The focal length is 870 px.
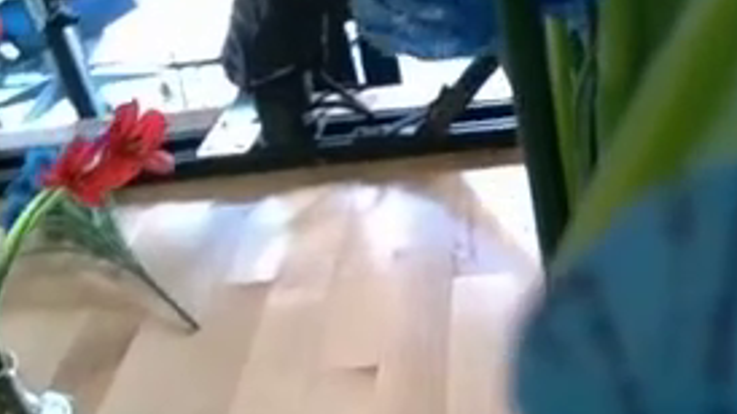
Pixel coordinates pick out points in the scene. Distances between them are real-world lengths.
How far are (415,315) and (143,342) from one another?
0.190 meters

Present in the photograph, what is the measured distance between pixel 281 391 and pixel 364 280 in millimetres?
122

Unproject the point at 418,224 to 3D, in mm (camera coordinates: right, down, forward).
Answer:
(42, 15, 705)

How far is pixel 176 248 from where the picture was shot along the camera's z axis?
2.386 feet

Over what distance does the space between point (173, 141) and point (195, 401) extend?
1.218 feet

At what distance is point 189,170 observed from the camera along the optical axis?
843 mm

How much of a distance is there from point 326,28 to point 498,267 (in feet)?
0.994

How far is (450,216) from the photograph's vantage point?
27.79 inches

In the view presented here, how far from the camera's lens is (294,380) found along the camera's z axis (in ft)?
1.851

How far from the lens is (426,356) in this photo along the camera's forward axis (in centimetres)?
56.4

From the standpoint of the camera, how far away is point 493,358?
21.64 inches

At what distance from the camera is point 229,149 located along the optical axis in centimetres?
84.7

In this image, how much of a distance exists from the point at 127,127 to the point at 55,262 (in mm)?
435

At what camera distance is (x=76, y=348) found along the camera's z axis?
2.071 ft

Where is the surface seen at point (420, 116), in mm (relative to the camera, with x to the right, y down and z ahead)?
(51, -82, 823)

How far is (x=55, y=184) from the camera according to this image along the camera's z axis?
32.6 centimetres

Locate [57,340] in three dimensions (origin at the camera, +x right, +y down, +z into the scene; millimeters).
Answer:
(-217, 96, 644)
